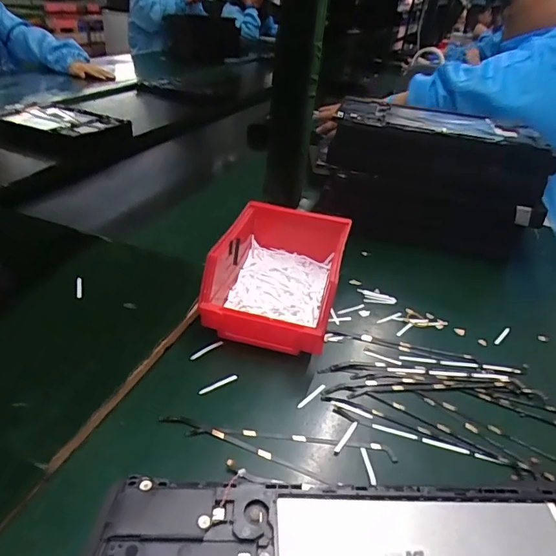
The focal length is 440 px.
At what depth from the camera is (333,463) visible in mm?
288

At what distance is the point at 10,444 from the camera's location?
0.866 feet

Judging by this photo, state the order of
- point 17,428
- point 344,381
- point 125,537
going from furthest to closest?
point 344,381
point 17,428
point 125,537

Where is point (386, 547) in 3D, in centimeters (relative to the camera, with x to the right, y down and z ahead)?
(4.5, 11.1, 18.0)

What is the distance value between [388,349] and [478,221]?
219mm

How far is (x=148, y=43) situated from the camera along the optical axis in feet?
8.371

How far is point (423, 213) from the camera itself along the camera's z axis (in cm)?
50.9

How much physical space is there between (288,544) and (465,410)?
0.697ft

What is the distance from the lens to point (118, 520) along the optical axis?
173mm

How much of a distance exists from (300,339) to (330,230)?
13.7cm

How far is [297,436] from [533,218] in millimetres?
378

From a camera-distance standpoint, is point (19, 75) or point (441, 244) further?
point (19, 75)

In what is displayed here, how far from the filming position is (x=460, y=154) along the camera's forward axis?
49.0cm

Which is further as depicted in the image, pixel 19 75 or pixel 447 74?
pixel 19 75

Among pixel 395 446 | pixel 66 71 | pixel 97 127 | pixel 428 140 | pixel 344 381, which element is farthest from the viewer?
pixel 66 71

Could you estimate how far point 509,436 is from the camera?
1.042ft

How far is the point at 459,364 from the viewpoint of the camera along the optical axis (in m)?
0.376

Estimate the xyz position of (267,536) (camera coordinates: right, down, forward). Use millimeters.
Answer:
(-4, 104, 176)

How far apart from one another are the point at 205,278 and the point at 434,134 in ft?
1.051

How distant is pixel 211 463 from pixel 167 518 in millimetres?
107

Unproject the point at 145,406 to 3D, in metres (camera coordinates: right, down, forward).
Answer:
(-0.093, 0.090, 0.304)

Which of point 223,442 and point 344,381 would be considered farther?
point 344,381

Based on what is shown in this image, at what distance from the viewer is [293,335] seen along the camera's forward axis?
342 mm
